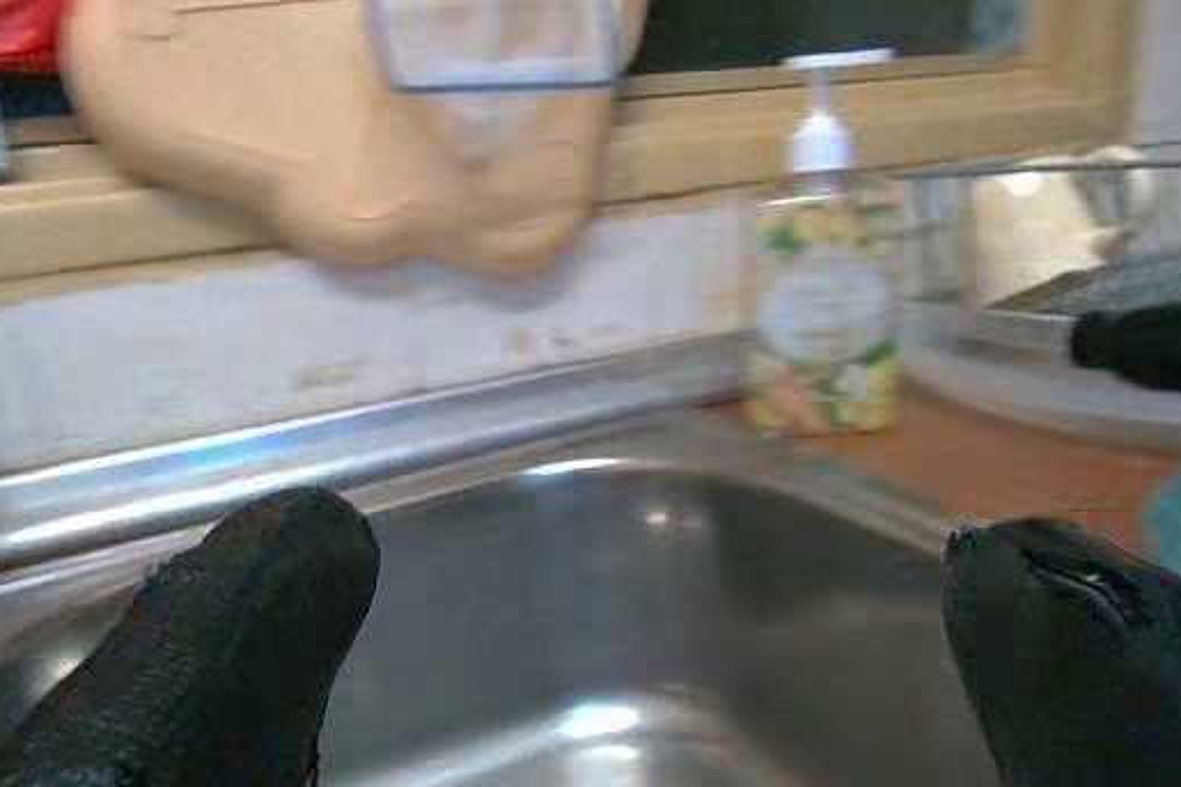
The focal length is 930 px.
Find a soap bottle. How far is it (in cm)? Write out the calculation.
Location: (826, 359)
Edge pixels: (758, 241), (898, 244)
Span in pixels = √((898 − 758)² + (244 − 241)²) = 140 px
Actual span ≈ 6.7 cm
Distance from the camera = focal length × actual span / span in pixels = 930 × 6.7 / 140 = 44.5 cm
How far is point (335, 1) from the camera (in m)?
0.418
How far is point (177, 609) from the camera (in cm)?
7.2
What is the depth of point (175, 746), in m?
0.062
